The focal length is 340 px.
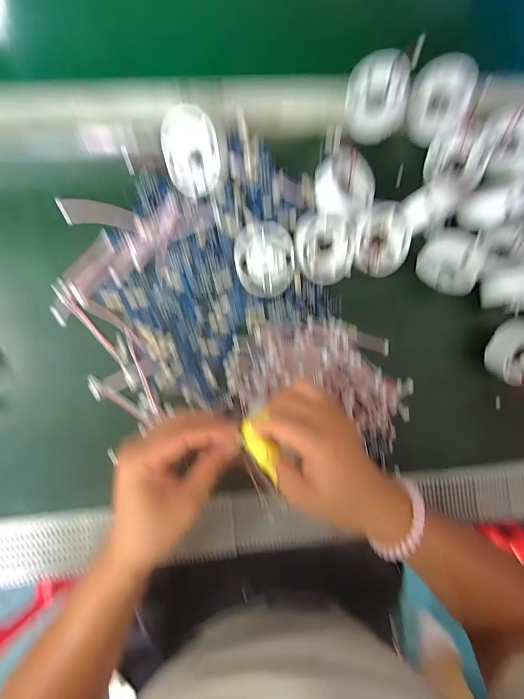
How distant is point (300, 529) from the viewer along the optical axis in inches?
12.77

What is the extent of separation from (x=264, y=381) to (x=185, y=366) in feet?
0.254

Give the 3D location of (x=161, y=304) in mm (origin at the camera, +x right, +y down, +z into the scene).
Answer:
(-97, -43, 331)

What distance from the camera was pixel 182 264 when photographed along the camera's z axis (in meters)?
0.329

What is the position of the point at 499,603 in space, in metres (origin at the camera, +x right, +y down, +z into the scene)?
(0.182, 0.195, 0.264)

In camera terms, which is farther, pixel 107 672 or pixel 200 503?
pixel 107 672

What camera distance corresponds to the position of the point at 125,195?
0.334 meters

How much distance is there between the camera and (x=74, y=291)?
32.6 centimetres

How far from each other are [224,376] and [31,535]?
0.790 ft

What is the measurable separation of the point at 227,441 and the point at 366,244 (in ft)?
0.711

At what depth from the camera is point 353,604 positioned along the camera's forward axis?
396 millimetres

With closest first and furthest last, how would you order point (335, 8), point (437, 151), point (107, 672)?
point (107, 672)
point (437, 151)
point (335, 8)

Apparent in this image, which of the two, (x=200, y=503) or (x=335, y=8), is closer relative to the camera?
(x=200, y=503)

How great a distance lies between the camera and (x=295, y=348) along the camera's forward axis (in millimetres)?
335

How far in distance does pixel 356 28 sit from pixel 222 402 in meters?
0.734

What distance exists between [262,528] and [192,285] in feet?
0.800

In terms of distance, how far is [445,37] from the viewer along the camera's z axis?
548 millimetres

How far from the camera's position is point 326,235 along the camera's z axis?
0.320 meters

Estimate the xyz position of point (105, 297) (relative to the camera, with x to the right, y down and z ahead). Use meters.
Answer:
(-0.149, -0.049, 0.326)

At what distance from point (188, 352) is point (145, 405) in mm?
64

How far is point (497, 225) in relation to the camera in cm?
32.5

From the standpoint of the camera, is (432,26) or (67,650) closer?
(67,650)

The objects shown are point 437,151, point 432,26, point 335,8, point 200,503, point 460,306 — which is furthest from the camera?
point 335,8
